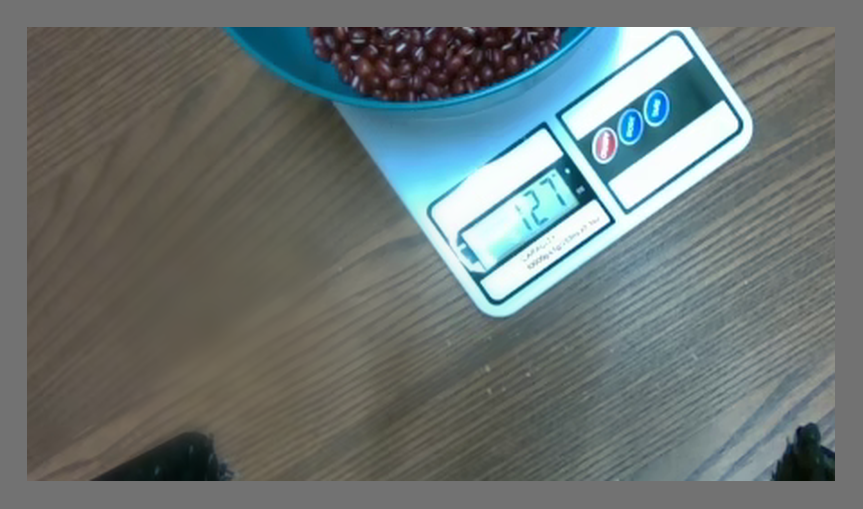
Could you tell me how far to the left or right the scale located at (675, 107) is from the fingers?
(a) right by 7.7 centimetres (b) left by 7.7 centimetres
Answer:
a
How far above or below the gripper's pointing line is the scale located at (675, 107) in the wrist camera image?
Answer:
up by 1.8 centimetres
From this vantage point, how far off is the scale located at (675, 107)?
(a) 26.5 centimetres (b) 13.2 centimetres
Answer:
a
